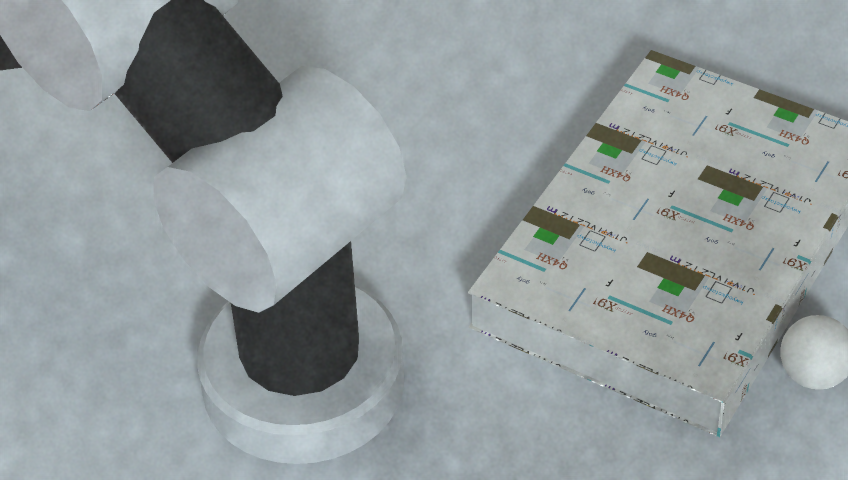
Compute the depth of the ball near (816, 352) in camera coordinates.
Looks like 43.4 in.

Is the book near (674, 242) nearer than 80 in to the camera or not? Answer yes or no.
yes

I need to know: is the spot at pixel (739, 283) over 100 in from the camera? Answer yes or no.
no

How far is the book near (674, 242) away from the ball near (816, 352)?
About 4.5 in apart.

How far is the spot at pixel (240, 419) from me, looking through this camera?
Maybe 42.9 in.

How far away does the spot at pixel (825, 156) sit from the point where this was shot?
Depth: 47.8 in.

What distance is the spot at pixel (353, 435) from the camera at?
43.3 in or so.

